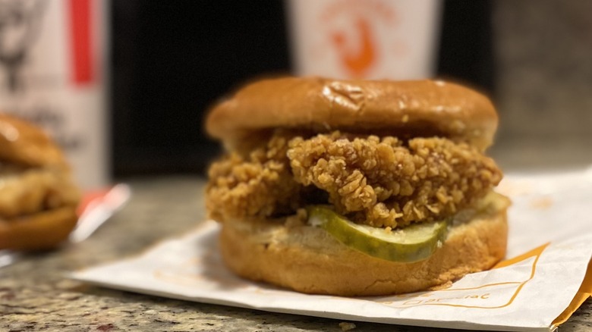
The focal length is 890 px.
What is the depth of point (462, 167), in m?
0.344
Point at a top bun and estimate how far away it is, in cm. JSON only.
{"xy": [356, 109], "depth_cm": 33.5}
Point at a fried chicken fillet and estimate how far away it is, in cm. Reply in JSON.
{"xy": [354, 177], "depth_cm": 32.8}
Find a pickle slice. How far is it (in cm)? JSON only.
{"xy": [382, 237], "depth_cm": 32.3}
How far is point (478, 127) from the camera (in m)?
0.355
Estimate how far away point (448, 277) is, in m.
0.336
